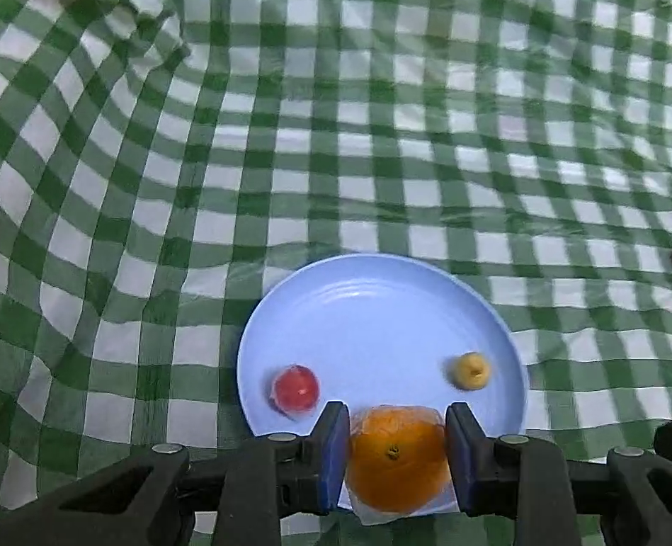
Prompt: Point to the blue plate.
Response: (374, 310)

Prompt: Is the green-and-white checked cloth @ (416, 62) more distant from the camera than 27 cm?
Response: Yes

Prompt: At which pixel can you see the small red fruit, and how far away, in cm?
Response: (296, 389), 33.1 cm

